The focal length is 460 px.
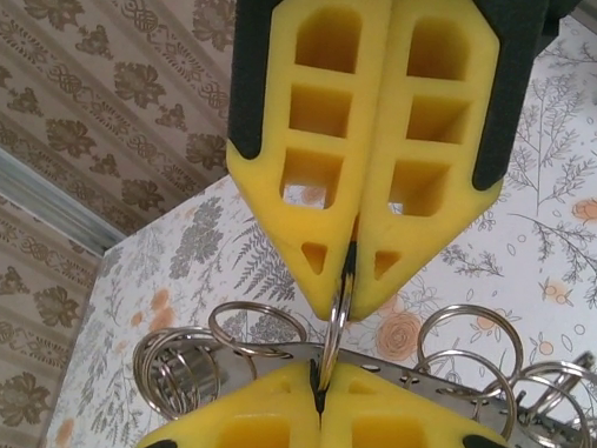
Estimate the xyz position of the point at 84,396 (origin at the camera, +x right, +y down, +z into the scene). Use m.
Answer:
(-0.252, 0.203, 0.544)

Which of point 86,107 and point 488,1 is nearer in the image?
point 488,1

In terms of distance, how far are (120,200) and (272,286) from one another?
0.414 m

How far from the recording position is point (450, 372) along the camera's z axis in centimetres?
30.7

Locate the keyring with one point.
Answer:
(449, 378)

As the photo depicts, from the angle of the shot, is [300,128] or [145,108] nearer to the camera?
[300,128]

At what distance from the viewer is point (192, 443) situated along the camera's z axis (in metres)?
0.064

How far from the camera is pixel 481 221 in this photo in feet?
1.191

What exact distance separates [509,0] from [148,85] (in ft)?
2.023

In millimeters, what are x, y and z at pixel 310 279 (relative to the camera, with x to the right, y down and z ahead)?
(2, 10, 86)

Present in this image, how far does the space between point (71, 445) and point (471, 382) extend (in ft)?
1.439

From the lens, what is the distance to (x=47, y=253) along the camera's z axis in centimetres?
71.5

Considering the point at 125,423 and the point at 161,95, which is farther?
the point at 161,95

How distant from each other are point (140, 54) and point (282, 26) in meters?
0.586

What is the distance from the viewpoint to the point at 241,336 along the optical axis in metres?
0.447

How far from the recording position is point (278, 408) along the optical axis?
7.2 centimetres

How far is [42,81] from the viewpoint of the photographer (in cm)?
61.2

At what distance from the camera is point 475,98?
0.257 ft
